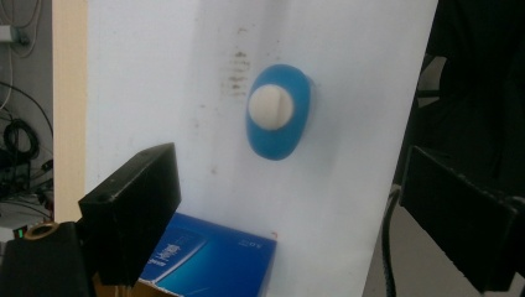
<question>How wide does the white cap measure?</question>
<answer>1.3in</answer>
